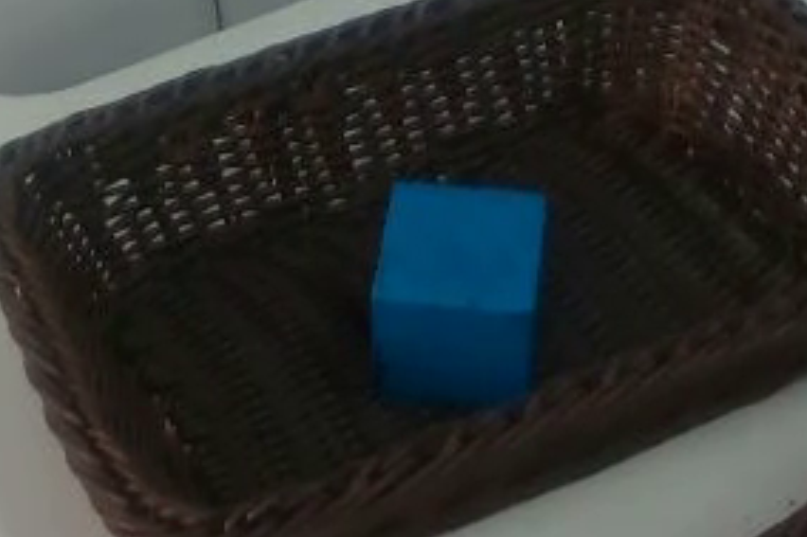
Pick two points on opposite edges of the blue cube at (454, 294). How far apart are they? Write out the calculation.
Real size ≈ 4.9 cm
Endpoints: (372, 288), (537, 301)
Size in pixels = √((537 − 372)² + (301 − 288)²) = 166 px
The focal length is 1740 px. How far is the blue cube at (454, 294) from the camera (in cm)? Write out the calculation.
Depth = focal length × real size / size in pixels = 1740 × 4.9 / 166 = 51.4 cm
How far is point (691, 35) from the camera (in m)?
0.634
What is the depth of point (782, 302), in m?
0.511
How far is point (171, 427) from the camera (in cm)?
55.8
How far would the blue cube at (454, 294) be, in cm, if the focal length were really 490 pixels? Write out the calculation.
Depth = focal length × real size / size in pixels = 490 × 4.9 / 166 = 14.5 cm
